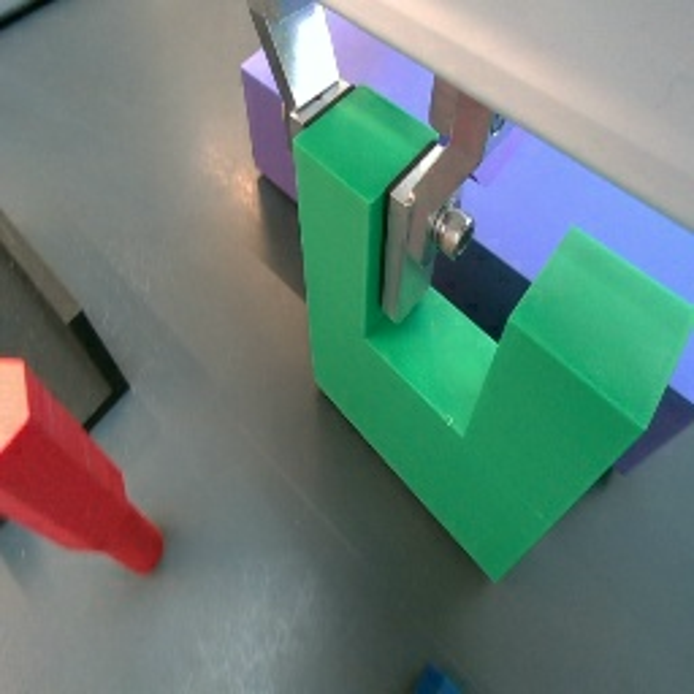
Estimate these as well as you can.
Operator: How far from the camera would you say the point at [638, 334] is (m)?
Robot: 0.092 m or so.
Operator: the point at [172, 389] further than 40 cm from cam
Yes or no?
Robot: no
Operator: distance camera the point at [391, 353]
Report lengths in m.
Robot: The camera is 0.147 m from the point at [391, 353].
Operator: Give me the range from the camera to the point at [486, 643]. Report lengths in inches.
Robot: 6.4 in or so.
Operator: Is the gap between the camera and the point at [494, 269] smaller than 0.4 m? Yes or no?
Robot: yes
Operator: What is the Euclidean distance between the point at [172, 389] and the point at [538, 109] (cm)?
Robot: Straight line: 18.0 cm.
